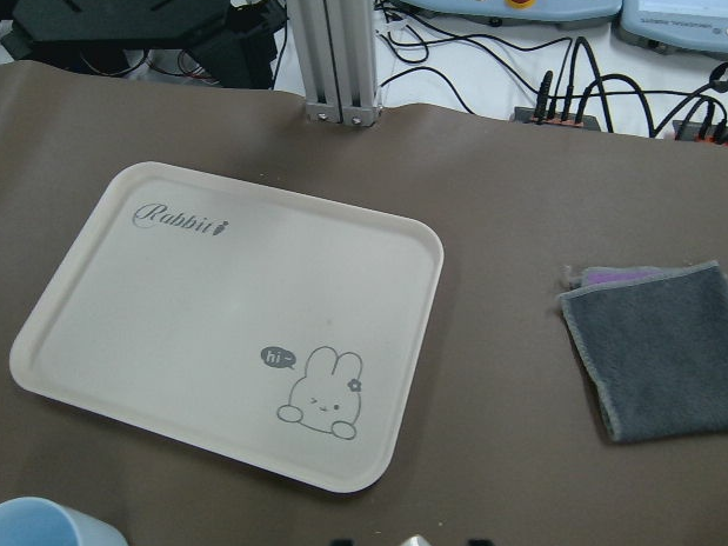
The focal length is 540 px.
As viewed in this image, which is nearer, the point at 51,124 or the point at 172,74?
the point at 51,124

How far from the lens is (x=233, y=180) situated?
49.1 cm

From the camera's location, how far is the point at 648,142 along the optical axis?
48.8cm

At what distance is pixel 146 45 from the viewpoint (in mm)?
575

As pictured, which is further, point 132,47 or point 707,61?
point 707,61

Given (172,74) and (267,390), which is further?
(172,74)

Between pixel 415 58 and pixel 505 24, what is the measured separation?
128mm

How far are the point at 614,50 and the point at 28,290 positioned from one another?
70.6 cm

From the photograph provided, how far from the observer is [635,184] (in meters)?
0.470

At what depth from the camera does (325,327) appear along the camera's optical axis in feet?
1.405

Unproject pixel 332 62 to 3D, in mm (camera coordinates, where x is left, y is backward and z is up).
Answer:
(27, -457, 176)

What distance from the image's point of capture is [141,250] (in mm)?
472

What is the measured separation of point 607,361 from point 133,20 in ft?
1.875

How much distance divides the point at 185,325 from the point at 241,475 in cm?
12.8

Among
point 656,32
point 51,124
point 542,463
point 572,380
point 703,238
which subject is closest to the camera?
point 542,463

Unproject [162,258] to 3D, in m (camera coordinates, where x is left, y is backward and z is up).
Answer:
(0.173, -0.467, 0.013)

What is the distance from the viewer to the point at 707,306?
405mm

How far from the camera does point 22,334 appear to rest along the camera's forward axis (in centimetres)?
43.5

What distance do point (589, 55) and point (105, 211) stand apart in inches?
19.78

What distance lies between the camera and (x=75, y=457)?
1.303ft

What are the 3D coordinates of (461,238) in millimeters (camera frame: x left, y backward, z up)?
(-82, -458, 29)

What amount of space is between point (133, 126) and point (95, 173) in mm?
62

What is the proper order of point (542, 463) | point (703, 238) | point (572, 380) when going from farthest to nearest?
point (703, 238), point (572, 380), point (542, 463)
